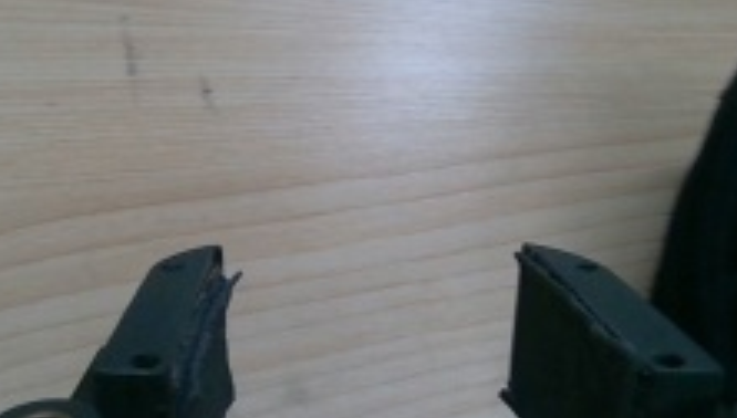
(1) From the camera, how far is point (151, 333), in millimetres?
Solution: ~78 millimetres
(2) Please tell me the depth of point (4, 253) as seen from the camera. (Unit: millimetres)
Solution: ~164 millimetres
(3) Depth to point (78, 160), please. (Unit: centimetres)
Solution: ~18.8 centimetres
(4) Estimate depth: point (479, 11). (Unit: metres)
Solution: ~0.283 metres
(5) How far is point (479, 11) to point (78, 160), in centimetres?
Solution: ~16.4 centimetres
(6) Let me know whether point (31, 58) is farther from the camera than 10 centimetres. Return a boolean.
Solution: true
